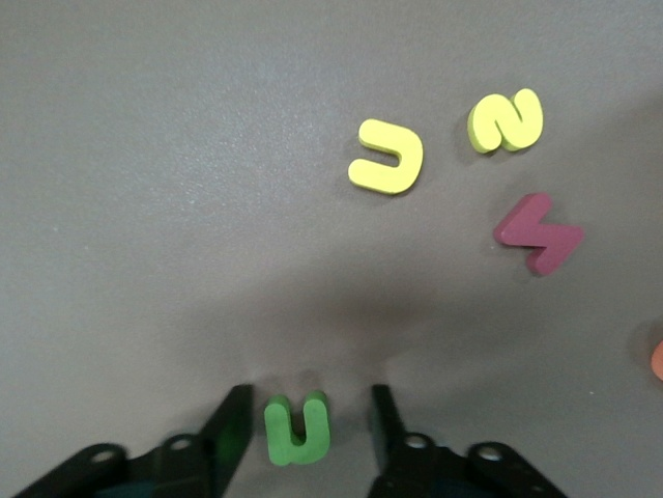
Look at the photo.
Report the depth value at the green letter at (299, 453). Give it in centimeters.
14.9 centimeters
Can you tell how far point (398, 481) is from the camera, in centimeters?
9.1 centimeters
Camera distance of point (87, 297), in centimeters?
15.1 centimeters
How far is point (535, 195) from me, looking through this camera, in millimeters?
142 millimeters
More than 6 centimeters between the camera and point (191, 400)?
Yes
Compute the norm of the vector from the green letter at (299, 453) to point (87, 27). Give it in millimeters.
174 millimeters
